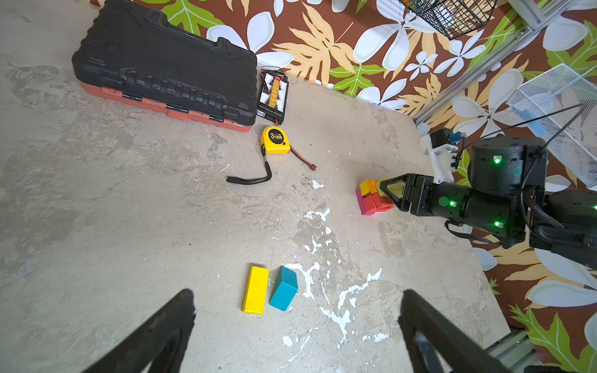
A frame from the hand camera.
Is the separation between the yellow brick at <253, 303> and the tool tip below 0.5 meters?
=> yes
How far do I shift left or right to line up with the teal wood block? Tell me briefly.
=> About 0.013 meters left.
The teal wood block — how far ahead of the fingertips along the approach axis? Tell me briefly.
=> About 0.159 meters, forward only.
